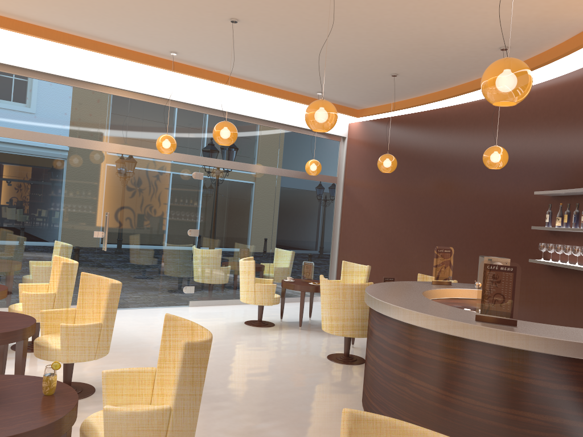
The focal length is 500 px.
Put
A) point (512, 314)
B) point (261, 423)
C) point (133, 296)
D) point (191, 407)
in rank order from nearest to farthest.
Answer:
point (191, 407), point (512, 314), point (261, 423), point (133, 296)

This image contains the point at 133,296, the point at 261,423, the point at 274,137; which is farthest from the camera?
the point at 274,137

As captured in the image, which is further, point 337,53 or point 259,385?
point 337,53

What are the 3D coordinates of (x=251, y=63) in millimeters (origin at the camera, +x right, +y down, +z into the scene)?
(-613, -2368, 7707)

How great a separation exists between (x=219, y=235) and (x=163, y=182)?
1413 millimetres

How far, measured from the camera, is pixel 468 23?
5.59 m

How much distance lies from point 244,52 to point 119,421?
19.0 feet

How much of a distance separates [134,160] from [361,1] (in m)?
4.57

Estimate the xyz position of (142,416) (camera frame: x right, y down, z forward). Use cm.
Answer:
(-75, 99, 252)

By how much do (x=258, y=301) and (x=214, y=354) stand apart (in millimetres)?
1641

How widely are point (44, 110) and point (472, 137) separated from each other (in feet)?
21.4

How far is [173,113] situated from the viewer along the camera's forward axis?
27.9 feet

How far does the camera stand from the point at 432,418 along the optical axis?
3.47 m

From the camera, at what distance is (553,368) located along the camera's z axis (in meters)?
3.06

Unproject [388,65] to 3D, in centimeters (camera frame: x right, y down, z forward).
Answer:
(140, -221, 727)

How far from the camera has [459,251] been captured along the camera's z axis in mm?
8148

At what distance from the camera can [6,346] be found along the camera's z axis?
438 cm

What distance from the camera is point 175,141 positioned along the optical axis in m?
7.44

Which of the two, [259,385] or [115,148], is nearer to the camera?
[259,385]

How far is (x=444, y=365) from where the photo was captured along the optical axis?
3426 millimetres

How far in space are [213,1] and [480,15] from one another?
9.46 ft

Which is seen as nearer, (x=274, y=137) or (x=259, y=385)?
(x=259, y=385)

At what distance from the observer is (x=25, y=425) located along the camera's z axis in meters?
2.24
